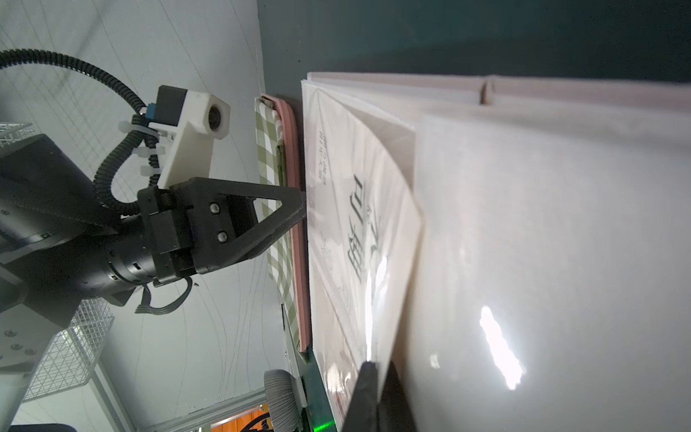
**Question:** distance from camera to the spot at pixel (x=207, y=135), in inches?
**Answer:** 9.9 in

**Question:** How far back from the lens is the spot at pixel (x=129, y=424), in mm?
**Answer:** 757 mm

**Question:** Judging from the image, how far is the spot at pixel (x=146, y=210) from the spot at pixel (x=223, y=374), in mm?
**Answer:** 761 mm

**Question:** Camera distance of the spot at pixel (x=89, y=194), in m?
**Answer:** 0.225 m

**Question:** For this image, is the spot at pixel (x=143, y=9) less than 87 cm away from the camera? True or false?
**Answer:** true

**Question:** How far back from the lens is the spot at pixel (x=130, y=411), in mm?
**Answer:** 767 mm

